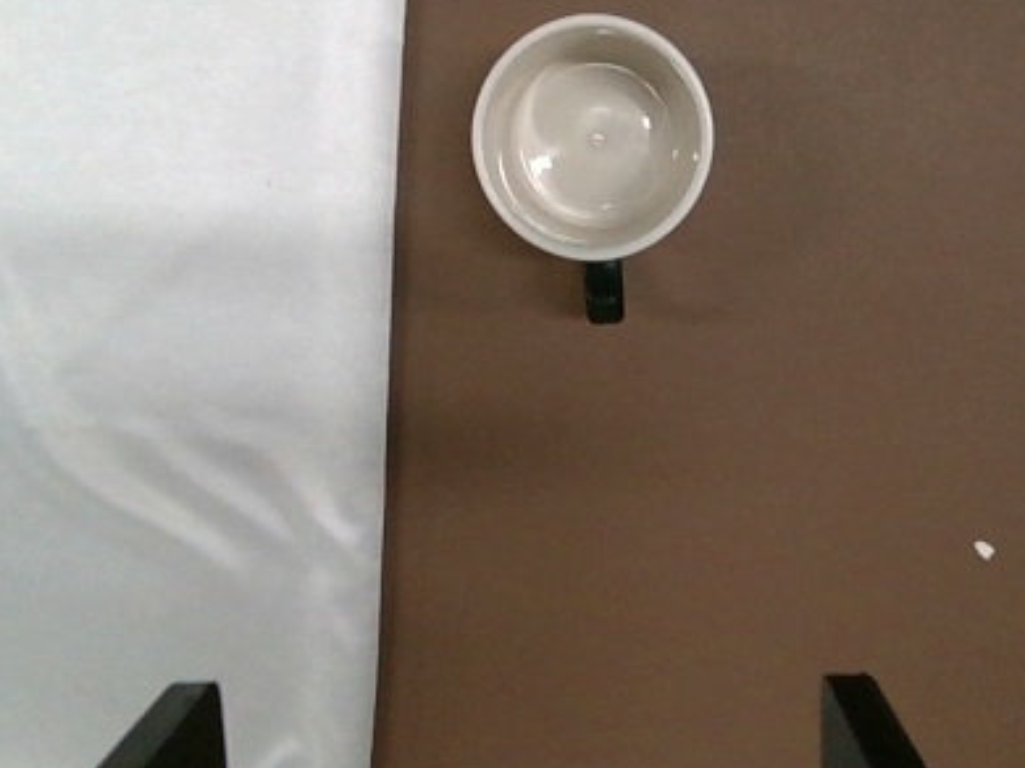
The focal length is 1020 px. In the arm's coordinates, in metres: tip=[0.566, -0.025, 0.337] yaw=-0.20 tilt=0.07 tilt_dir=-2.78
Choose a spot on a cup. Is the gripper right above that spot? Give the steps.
Cup: at (595, 127)
Going straight down, the gripper lands at: (602, 339)
Gap right in the image ≈ -0.002 m
Gap up in the image ≈ 0.103 m
Image right, in the arm's axes = (cos(yaw), sin(yaw)) = (cos(-0.20), sin(-0.20)) = (0.980, -0.199)
Image up, in the arm's axes = (-sin(yaw), cos(yaw)) = (0.199, 0.980)
Move = gap right × image right + gap up × image up = -0.002 × (0.980, -0.199) + 0.103 × (0.199, 0.980) = (0.019, 0.101) m
New position = tip + move = (0.566, -0.025) + (0.019, 0.101) = (0.585, 0.076) m
Length of the move = √(0.019² + 0.101²) = 0.103 m
Lined up (within 0.02 m)? 0.103 ≥ 0.02, so no
